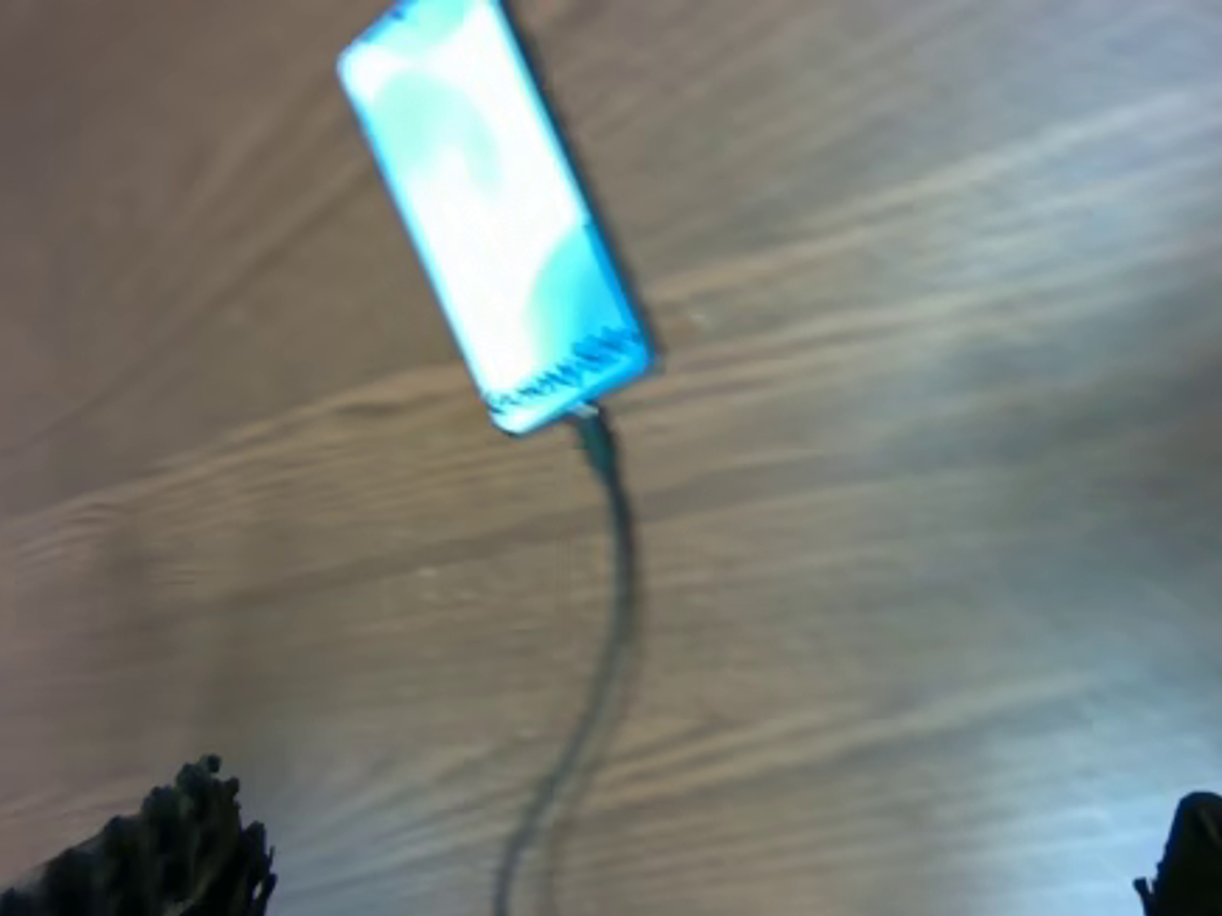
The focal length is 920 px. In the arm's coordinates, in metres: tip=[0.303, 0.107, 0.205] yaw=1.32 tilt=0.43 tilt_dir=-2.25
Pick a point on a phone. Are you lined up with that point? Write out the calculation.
Phone: at (436, 68)
Where the gripper would land: (990, 455)
Error right in the image ≈ -0.199 m
Error up in the image ≈ 0.125 m
Image right, in the arm's axes = (cos(yaw), sin(yaw)) = (cos(1.32), sin(1.32)) = (0.248, 0.969)
Image up, in the arm's axes = (-sin(yaw), cos(yaw)) = (-0.969, 0.248)
Move = error right × image right + error up × image up = -0.199 × (0.248, 0.969) + 0.125 × (-0.969, 0.248) = (-0.170, -0.162) m
New position = tip + move = (0.303, 0.107) + (-0.170, -0.162) = (0.133, -0.055) m
Distance to move = √((-0.170)² + (-0.162)²) = 0.235 m
Lined up (within 0.02 m)? 0.235 ≥ 0.02, so no
